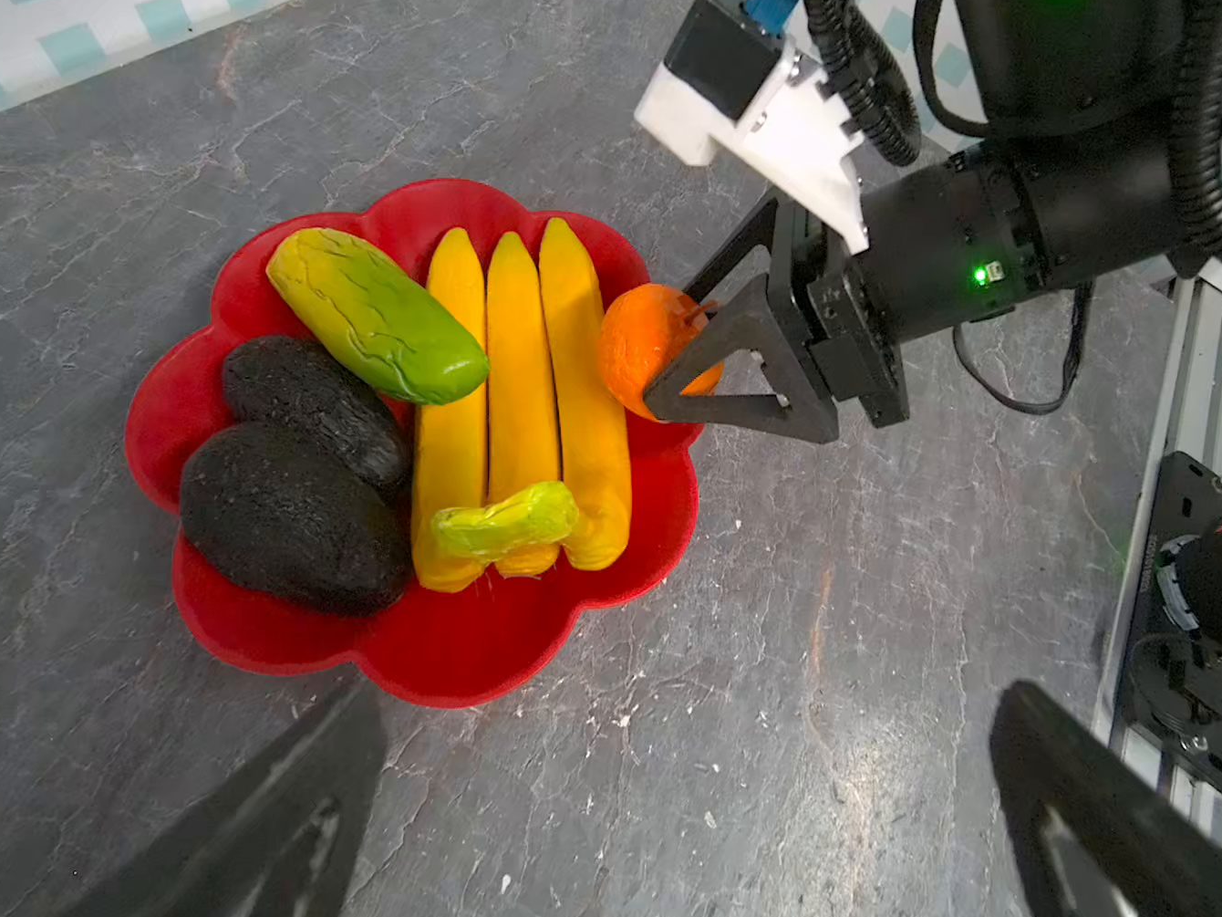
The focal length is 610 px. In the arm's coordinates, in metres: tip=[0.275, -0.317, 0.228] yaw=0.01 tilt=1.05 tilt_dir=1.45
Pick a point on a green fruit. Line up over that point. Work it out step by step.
Green fruit: pixel (377, 312)
Where the gripper would land: (572, 774)
Error right in the picture: about -0.106 m
Error up in the picture: about 0.163 m
Picture right, in the arm's axes = (cos(yaw), sin(yaw)) = (cos(0.01), sin(0.01)) = (1.000, 0.010)
Picture up, in the arm's axes = (-sin(yaw), cos(yaw)) = (-0.010, 1.000)
Move = error right * picture right + error up * picture up = -0.106 * (1.000, 0.010) + 0.163 * (-0.010, 1.000) = (-0.108, 0.162) m
New position = tip + move = (0.275, -0.317) + (-0.108, 0.162) = (0.167, -0.155) m
Distance to move = sqrt((-0.108)^2 + 0.162^2) = 0.195 m
Already lined up (within 0.02 m)? 0.195 >= 0.02, so no
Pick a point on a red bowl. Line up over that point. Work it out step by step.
Red bowl: pixel (453, 660)
Where the gripper would land: (572, 774)
Error right in the picture: about -0.055 m
Error up in the picture: about 0.037 m
Picture right, in the arm's axes = (cos(yaw), sin(yaw)) = (cos(0.01), sin(0.01)) = (1.000, 0.010)
Picture up, in the arm's axes = (-sin(yaw), cos(yaw)) = (-0.010, 1.000)
Move = error right * picture right + error up * picture up = -0.055 * (1.000, 0.010) + 0.037 * (-0.010, 1.000) = (-0.055, 0.036) m
New position = tip + move = (0.275, -0.317) + (-0.055, 0.036) = (0.220, -0.281) m
Distance to move = sqrt((-0.055)^2 + 0.036^2) = 0.066 m
Already lined up (within 0.02 m)? 0.066 >= 0.02, so no
